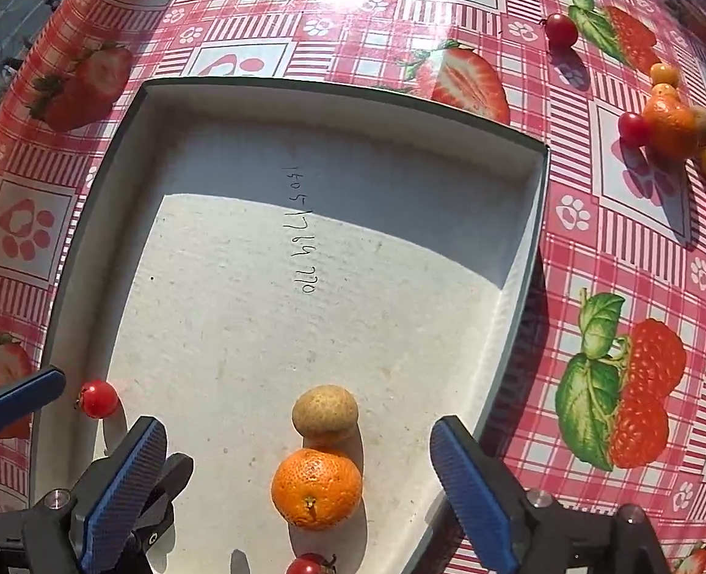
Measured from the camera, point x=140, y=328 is 18 centimetres away.
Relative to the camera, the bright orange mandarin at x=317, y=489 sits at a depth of 13 centimetres.
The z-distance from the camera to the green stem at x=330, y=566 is 14 centimetres.
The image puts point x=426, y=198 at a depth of 17 centimetres.
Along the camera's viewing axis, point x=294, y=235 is 17 centimetres out.
